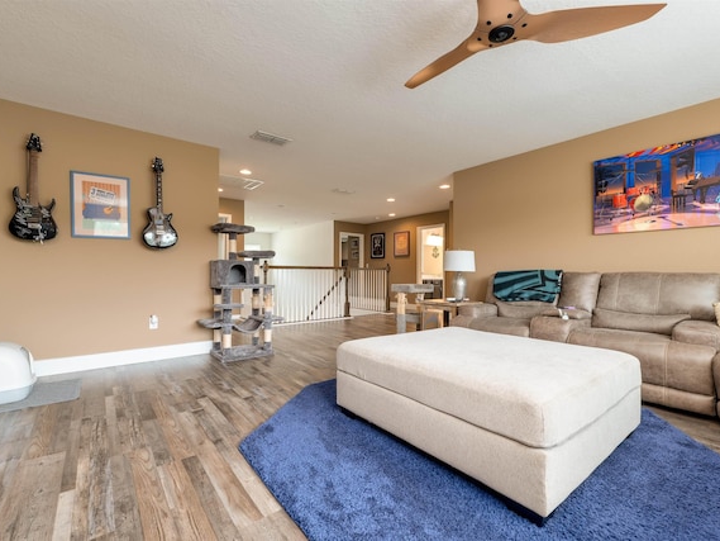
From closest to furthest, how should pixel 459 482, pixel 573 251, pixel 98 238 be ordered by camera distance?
pixel 459 482
pixel 98 238
pixel 573 251

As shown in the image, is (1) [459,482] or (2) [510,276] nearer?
(1) [459,482]

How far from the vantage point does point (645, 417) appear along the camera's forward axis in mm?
2219

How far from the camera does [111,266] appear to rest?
10.6 ft

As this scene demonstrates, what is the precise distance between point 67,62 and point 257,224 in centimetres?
813

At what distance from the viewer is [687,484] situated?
4.93 feet

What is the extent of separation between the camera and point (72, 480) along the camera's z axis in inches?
56.5

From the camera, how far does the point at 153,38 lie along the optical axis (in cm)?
202

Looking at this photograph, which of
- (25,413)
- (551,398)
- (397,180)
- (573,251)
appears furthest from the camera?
(397,180)

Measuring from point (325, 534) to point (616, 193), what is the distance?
391 cm

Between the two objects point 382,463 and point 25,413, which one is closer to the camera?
point 382,463

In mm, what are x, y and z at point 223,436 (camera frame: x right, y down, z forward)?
(-801, 966, 1875)

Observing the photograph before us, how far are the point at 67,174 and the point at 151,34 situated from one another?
1840 mm

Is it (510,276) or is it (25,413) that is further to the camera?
(510,276)

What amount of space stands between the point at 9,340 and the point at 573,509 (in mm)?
4162

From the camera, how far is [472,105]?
298cm

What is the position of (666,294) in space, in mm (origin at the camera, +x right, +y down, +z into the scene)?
(2557, 203, 2877)

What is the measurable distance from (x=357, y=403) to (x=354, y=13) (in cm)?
227

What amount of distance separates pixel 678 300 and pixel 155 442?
3941mm

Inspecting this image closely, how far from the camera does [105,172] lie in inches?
124

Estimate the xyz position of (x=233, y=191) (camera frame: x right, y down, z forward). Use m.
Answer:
(-2.39, -1.47, 6.06)

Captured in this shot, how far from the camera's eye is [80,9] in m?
1.77

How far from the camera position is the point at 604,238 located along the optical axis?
3.53 metres
